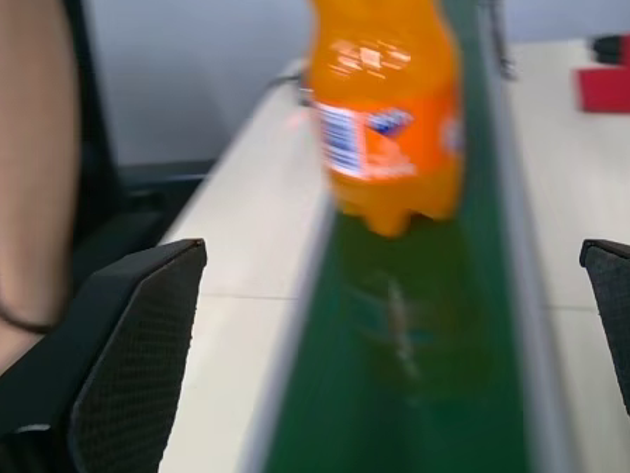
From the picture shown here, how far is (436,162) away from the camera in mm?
226

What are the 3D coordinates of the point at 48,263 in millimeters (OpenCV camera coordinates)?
(-189, 19, 406)

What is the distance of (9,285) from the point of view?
40.1 centimetres

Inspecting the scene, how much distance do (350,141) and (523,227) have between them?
82 millimetres

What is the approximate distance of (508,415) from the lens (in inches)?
6.42

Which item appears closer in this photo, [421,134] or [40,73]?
[421,134]

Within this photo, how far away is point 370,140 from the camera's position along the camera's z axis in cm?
22.0

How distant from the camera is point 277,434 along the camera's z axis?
0.18 metres

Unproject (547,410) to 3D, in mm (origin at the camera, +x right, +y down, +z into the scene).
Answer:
(68, 51, 163)

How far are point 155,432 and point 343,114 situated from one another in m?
0.16

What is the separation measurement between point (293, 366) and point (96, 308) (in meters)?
0.14

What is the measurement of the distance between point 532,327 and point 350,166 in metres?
0.10

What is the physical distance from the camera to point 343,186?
0.24 meters

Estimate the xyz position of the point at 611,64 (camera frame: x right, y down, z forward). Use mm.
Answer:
(273, -159, 493)

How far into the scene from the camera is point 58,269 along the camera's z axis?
415 mm

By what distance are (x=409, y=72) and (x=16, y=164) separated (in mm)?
281

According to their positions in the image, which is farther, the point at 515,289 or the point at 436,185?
the point at 436,185

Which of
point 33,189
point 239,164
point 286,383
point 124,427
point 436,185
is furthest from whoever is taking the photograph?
point 239,164

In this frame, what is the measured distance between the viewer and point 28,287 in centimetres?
40.4

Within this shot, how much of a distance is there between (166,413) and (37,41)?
13.70 inches

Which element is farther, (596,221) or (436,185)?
(596,221)

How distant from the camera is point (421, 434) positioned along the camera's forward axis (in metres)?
0.16

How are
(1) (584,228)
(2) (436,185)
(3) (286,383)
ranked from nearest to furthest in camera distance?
(3) (286,383), (2) (436,185), (1) (584,228)
